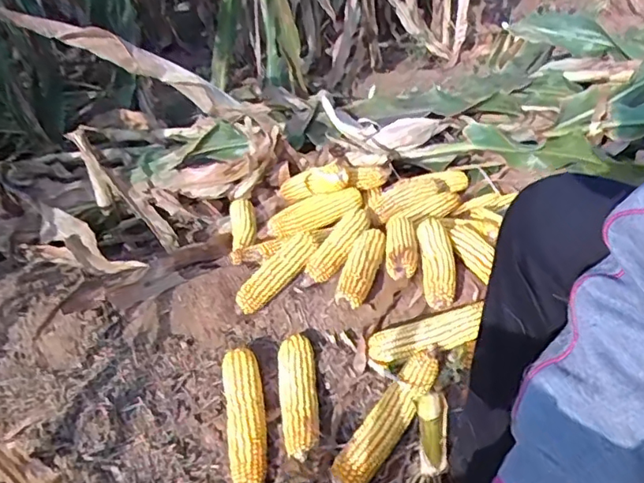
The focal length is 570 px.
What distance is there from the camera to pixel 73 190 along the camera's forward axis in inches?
57.79

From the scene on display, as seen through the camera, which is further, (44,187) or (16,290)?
(44,187)

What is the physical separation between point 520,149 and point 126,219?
3.179ft

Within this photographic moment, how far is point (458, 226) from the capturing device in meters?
1.029

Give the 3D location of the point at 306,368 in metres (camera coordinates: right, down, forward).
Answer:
(-0.023, 0.192, 0.868)

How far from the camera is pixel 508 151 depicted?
4.183 feet

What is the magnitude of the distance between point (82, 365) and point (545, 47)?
1476mm

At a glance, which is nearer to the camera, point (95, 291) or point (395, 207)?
point (95, 291)

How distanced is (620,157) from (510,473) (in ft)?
3.762

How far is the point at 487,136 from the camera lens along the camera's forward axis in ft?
4.165

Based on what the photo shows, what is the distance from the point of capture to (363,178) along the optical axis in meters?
1.238

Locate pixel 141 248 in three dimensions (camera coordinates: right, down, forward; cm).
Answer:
(-43.0, 1.6, 139.2)

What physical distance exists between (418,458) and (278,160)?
2.657ft

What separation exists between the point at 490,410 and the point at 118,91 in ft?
5.801

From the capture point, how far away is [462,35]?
2305 millimetres

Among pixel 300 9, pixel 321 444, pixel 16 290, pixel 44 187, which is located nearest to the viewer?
pixel 321 444

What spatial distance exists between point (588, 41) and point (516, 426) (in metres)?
1.636

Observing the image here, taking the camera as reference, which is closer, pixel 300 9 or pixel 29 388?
pixel 29 388

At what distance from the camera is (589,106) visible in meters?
1.299

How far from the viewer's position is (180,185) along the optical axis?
54.33 inches

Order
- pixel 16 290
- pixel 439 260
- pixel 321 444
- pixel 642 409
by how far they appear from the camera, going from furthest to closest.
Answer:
pixel 16 290 > pixel 439 260 > pixel 321 444 > pixel 642 409

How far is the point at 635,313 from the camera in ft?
1.100

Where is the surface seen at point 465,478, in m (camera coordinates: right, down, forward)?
(0.158, 0.262, 0.622)
